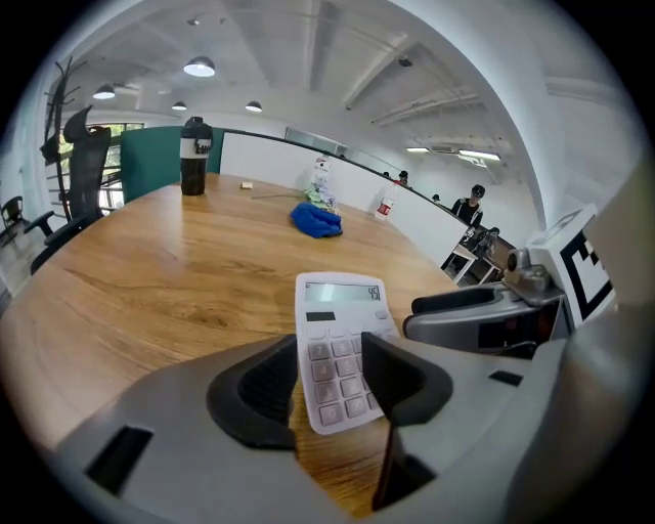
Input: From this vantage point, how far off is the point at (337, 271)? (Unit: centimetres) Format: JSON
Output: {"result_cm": 26.6}
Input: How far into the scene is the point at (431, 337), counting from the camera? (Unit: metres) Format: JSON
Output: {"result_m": 0.098}
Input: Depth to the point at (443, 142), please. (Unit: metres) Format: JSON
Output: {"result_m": 3.073}
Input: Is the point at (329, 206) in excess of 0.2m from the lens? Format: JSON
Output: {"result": true}
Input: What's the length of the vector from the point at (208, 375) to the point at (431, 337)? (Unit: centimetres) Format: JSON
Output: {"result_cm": 13.7}
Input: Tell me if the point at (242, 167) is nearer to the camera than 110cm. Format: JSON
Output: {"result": true}
